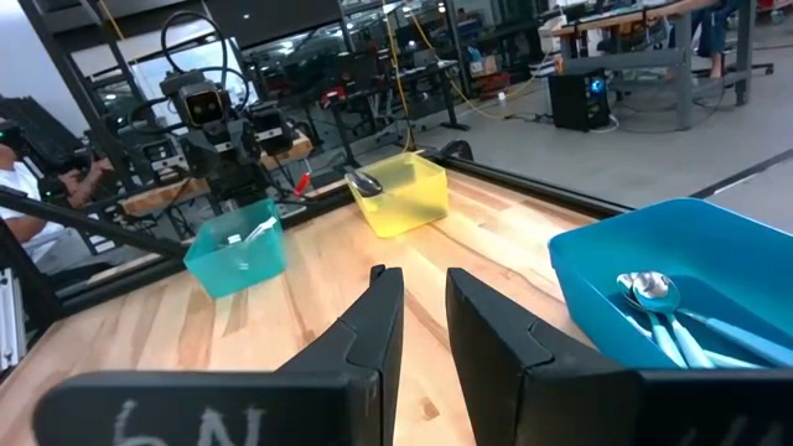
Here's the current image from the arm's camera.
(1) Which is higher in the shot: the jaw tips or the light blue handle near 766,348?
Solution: The jaw tips
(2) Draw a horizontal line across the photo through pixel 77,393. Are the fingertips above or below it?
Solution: Above
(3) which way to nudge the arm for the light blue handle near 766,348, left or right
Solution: Right
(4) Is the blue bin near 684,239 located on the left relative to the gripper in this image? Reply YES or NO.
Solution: NO
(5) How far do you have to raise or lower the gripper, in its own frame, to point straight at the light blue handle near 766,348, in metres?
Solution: 0.098 m down
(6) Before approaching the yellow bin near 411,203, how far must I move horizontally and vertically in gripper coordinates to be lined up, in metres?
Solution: 0.010 m right, then 0.100 m down
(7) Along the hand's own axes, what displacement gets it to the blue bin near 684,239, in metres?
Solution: 0.223 m right, then 0.072 m down, then 0.200 m forward
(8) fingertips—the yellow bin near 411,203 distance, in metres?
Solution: 0.388 m
